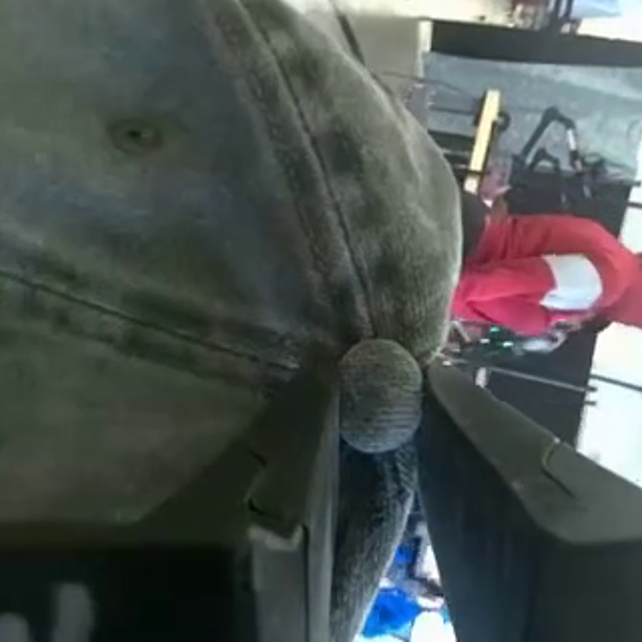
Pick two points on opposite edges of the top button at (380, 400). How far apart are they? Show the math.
True size: about 1.7 cm
Edge pixels: (380, 340), (380, 452)
Size in pixels = 452 - 340 = 112 px
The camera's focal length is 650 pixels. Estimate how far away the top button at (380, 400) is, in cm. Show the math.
Distance from the camera = focal length * true size / size in pixels = 650 * 1.7 / 112 = 9.9 cm
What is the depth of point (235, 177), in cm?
11.8
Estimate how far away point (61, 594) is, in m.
0.036
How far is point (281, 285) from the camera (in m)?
0.114
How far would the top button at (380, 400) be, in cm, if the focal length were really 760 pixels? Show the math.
Distance from the camera = focal length * true size / size in pixels = 760 * 1.7 / 112 = 11.5 cm
